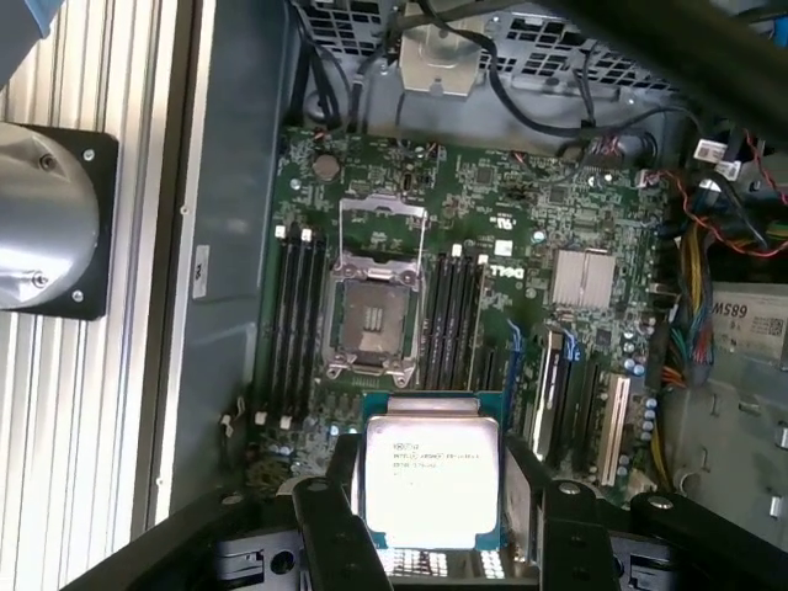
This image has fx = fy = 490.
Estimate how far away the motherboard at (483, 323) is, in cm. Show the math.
True span: about 31.0 cm
Opposite edges: (263, 306), (651, 336)
Span in pixels = sqrt((651 - 263)^2 + (336 - 306)^2) = 389 px
Depth = focal length * true span / span in pixels = 490 * 31.0 / 389 = 39.0 cm
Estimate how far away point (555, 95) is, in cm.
39.0
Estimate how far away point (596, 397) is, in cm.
38.2
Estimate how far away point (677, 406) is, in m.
0.365
